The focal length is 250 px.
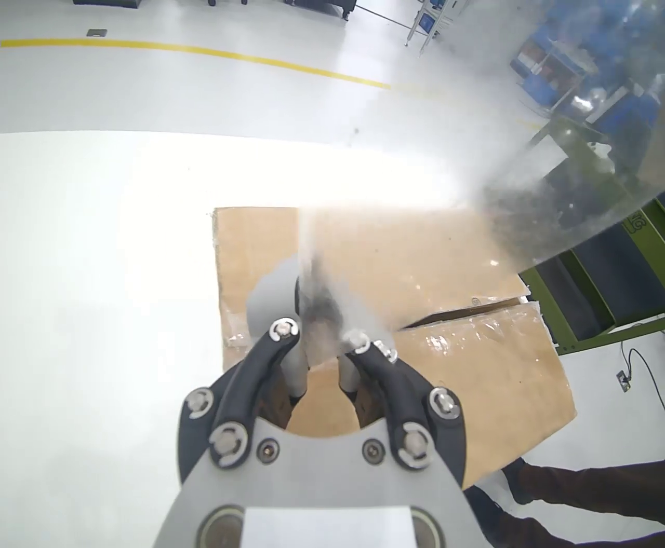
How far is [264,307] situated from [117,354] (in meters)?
0.283

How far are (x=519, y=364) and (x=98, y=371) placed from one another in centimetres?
43.7

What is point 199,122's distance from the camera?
4.418 feet

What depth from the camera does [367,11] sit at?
10.907 ft

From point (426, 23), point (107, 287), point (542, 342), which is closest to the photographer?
point (542, 342)

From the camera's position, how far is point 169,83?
1423 mm

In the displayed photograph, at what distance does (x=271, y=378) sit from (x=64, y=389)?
12.67 inches

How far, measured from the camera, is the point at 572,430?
1.119m

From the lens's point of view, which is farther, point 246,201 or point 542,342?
point 246,201

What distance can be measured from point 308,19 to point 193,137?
10.845 ft

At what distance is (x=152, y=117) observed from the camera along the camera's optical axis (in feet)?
4.137

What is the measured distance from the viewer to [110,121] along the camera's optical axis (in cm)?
116.5

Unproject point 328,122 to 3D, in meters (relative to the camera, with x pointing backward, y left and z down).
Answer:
(-1.709, -0.032, -1.090)

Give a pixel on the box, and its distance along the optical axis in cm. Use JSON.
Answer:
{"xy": [478, 373], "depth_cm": 20.6}

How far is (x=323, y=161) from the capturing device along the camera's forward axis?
52.7 centimetres

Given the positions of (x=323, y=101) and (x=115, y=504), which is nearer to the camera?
(x=115, y=504)

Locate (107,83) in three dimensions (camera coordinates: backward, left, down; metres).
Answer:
(-1.281, 1.225, -1.103)

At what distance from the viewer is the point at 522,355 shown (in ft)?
0.745
